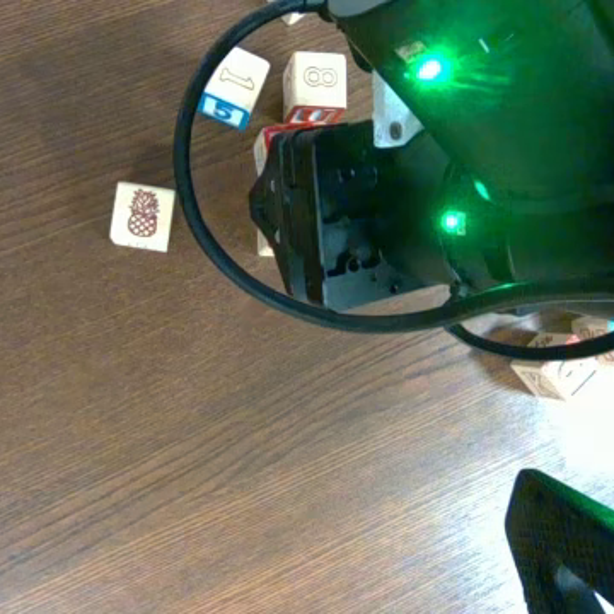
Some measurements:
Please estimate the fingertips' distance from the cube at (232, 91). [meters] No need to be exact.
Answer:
0.25m
